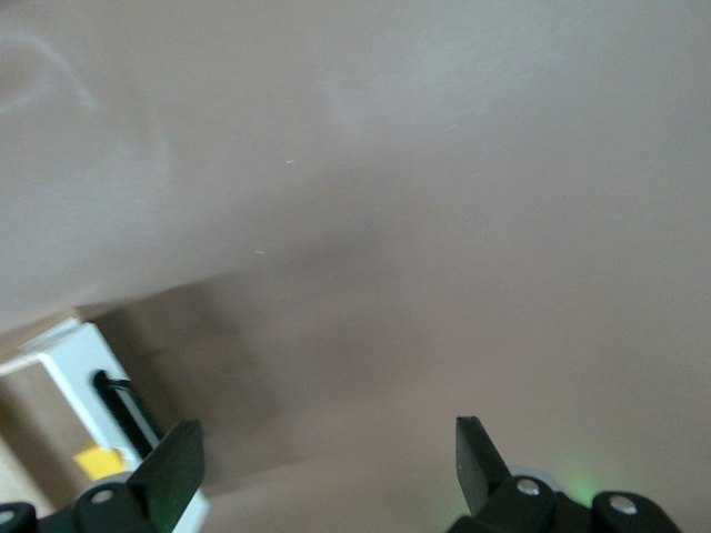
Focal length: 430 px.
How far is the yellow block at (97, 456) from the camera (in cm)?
56.0
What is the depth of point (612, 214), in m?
0.555
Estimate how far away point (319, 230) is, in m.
0.604
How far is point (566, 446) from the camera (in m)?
0.678
